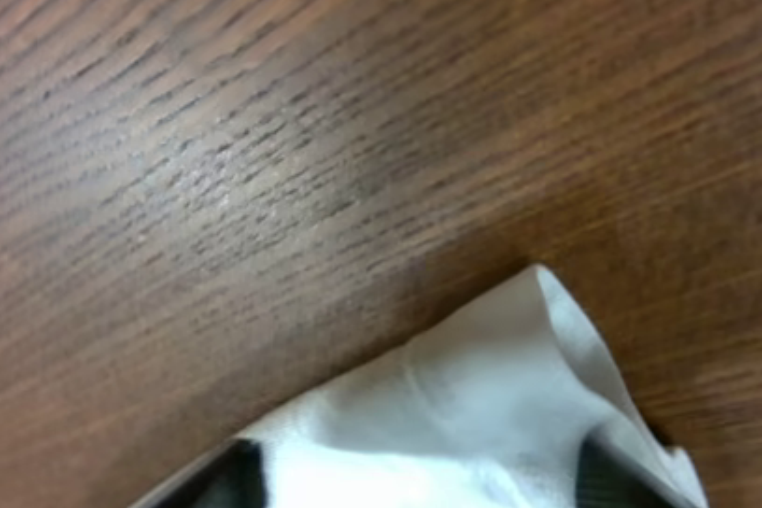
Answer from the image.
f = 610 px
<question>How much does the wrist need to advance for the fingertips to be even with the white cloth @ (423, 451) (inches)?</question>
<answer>0.5 inches.</answer>
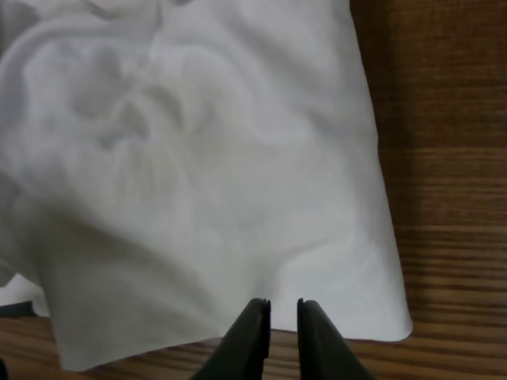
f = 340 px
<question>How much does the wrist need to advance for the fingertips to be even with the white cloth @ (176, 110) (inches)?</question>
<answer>4.0 inches.</answer>
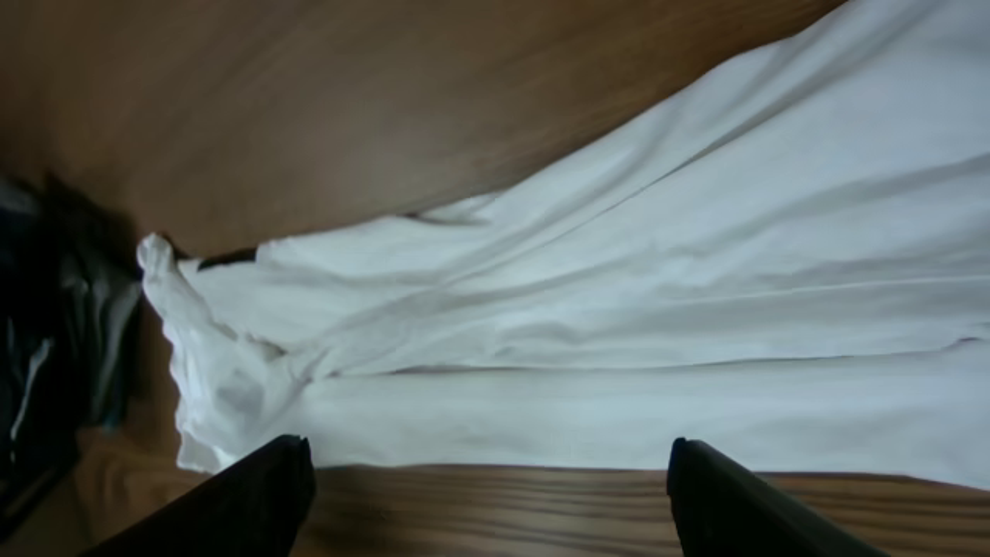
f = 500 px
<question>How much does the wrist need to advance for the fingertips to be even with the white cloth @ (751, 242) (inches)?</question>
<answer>5.9 inches.</answer>
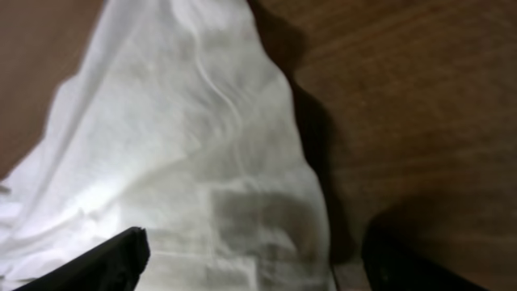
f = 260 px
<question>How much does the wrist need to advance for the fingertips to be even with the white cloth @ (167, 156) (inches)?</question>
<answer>1.8 inches.</answer>
